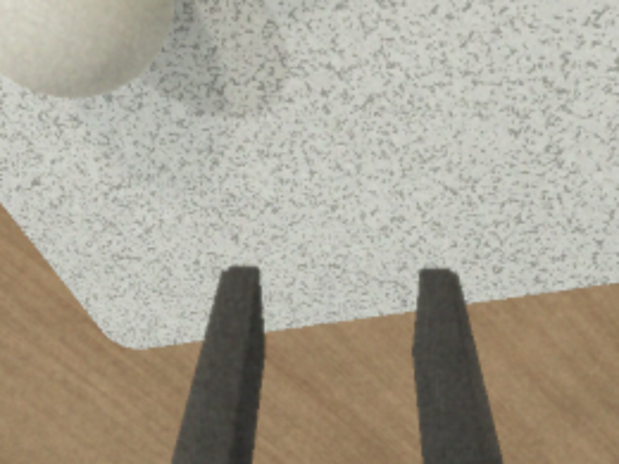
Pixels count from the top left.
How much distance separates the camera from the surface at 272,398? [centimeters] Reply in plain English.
That's 42.6 centimeters.
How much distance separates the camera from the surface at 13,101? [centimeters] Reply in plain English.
That's 31.6 centimeters.
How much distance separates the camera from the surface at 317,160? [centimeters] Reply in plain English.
That's 30.3 centimeters.
